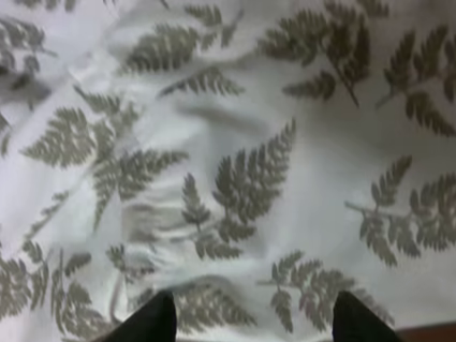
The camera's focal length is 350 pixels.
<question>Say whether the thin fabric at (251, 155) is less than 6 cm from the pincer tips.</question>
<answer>No</answer>
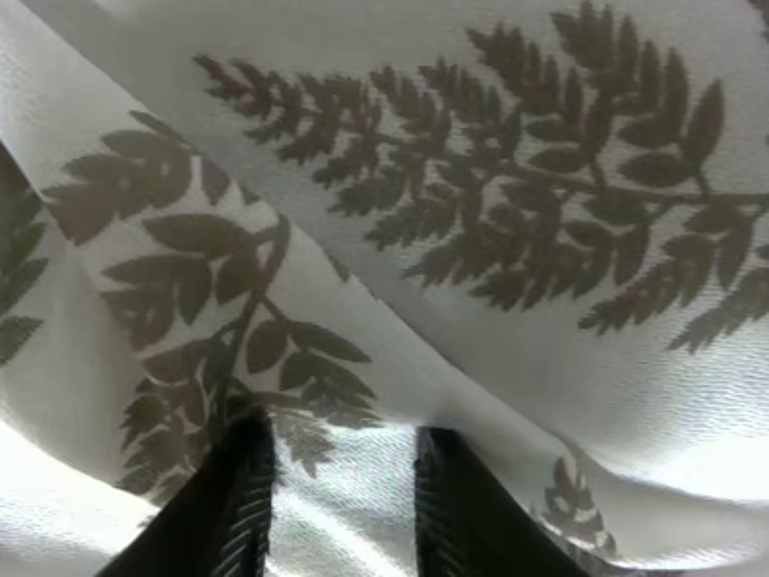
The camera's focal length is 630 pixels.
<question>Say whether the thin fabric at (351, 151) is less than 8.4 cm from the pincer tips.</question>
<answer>Yes</answer>
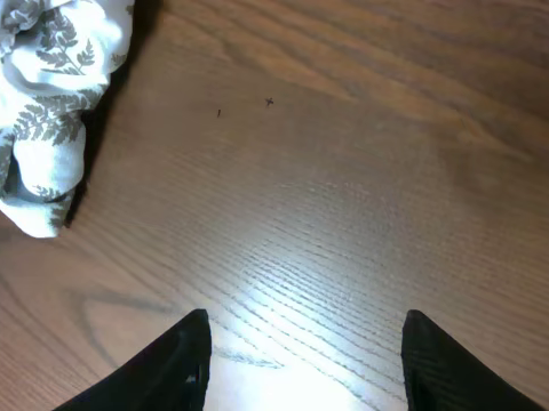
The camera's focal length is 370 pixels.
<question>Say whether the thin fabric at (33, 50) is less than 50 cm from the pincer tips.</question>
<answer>Yes</answer>
